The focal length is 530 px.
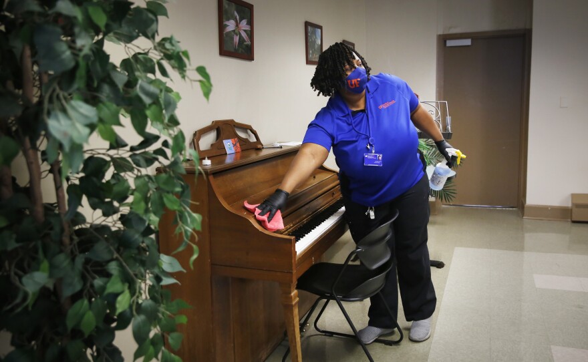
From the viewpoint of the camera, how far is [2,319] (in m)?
1.12

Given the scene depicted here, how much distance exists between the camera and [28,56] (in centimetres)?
111

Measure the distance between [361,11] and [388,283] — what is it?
372 centimetres

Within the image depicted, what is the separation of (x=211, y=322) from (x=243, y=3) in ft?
6.02

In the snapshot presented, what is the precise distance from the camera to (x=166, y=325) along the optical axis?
1305 mm

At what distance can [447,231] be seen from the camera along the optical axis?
4.98 m

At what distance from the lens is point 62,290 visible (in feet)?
3.64

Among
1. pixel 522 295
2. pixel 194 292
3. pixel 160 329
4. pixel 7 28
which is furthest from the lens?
pixel 522 295

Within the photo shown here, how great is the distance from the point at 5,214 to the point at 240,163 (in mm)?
1421

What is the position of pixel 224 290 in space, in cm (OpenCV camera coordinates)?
(-31, 48, 233)

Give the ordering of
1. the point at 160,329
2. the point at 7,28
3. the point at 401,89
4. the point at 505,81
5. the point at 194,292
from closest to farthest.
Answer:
the point at 7,28
the point at 160,329
the point at 194,292
the point at 401,89
the point at 505,81

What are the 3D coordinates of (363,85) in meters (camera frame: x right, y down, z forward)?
(0.33, -0.45, 2.47)

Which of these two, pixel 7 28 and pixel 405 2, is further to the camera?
pixel 405 2

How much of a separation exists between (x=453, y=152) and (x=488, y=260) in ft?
4.52

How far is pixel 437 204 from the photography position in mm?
5695

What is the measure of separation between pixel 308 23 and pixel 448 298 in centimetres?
228

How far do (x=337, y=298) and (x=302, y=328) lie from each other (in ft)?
2.42

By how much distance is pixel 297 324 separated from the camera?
2.22m

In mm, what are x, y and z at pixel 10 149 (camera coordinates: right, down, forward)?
(-525, -57, 972)

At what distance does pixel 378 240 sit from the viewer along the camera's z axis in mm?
2301

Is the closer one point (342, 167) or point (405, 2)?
point (342, 167)

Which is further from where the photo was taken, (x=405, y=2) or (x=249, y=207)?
(x=405, y=2)

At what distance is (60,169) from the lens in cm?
122
